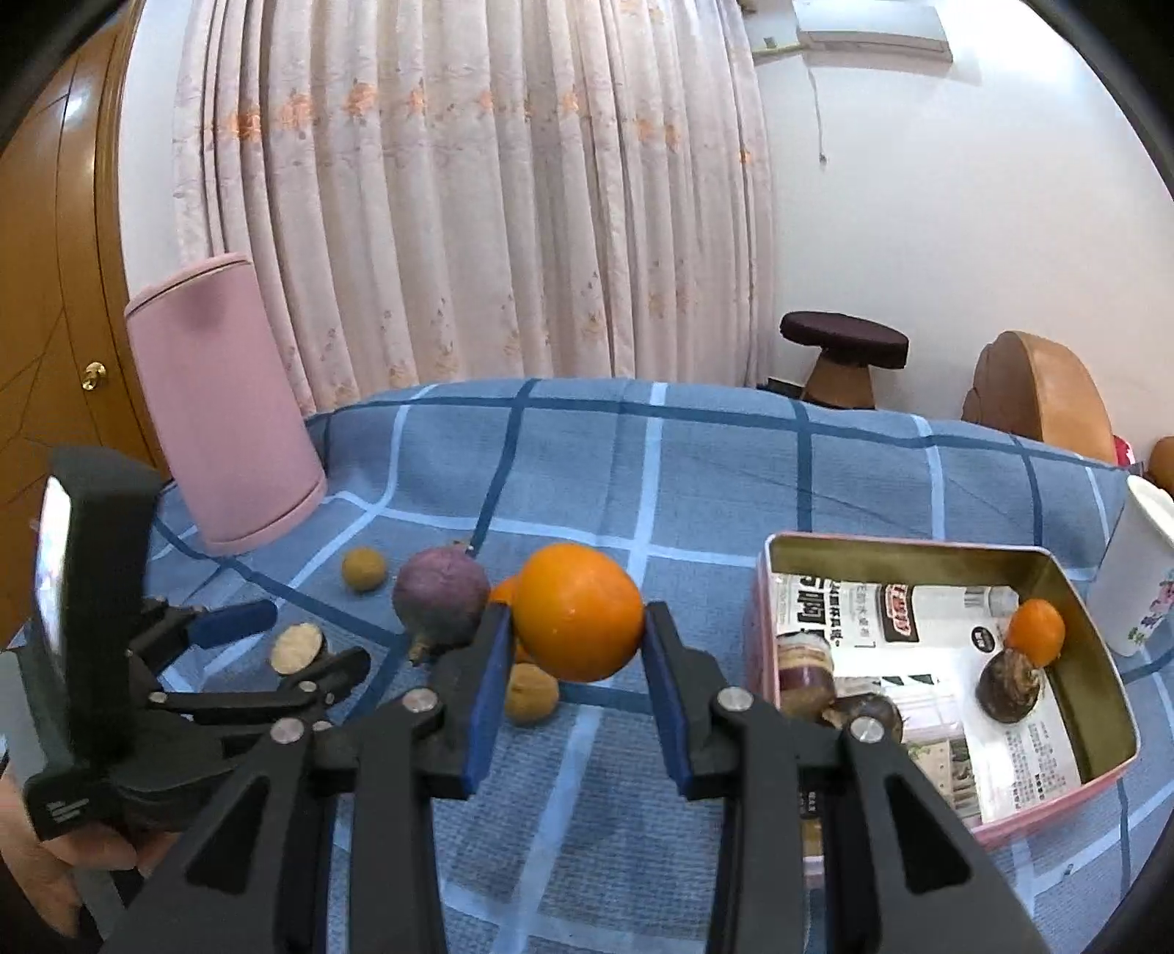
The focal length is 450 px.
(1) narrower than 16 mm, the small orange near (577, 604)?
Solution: No.
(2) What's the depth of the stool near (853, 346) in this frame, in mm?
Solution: 1526 mm.
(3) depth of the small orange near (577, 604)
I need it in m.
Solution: 0.106 m.
